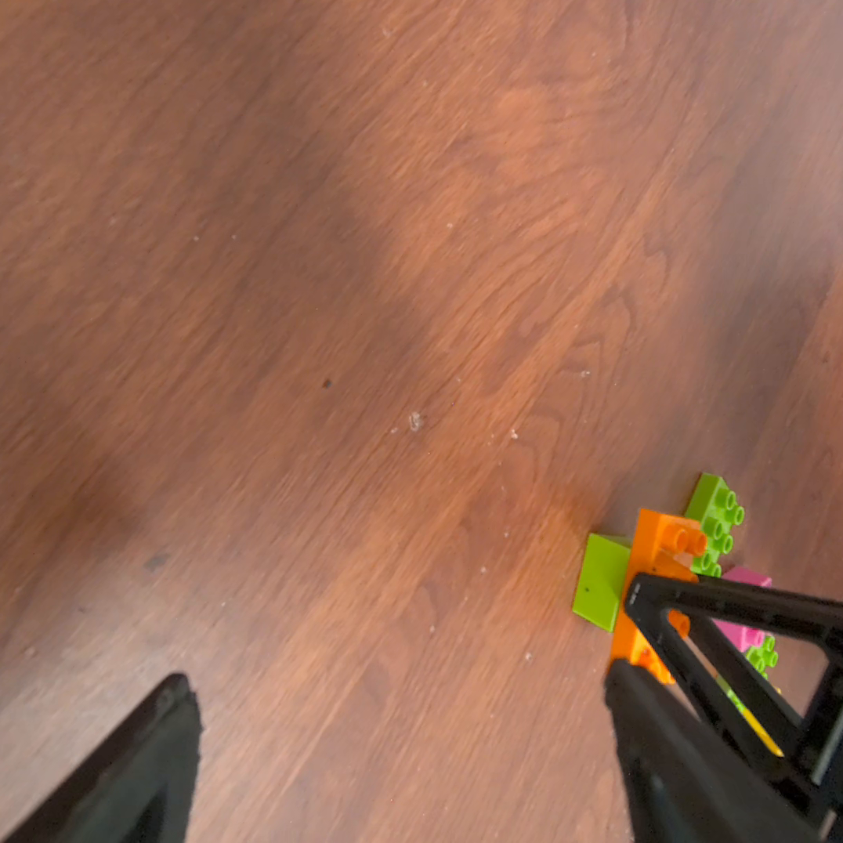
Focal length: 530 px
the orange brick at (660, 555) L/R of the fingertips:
right
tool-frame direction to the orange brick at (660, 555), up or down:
down
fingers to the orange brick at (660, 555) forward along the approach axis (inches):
3.6
